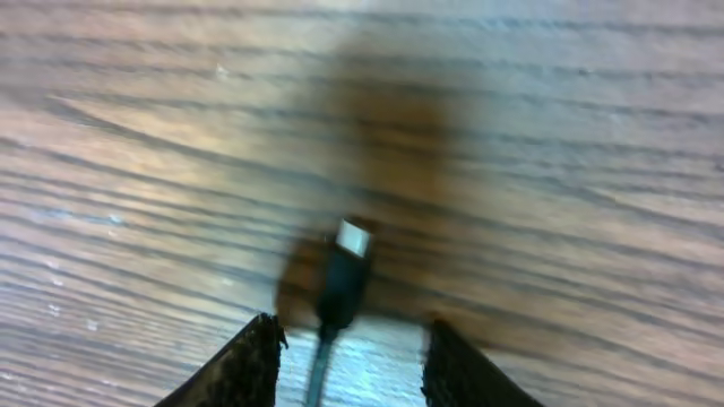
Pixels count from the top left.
Q: gripper to the black plug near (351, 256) move?? left right up down fwd back
In cm, please.
A: 0.2 centimetres left / 1.8 centimetres up / 1.0 centimetres forward.
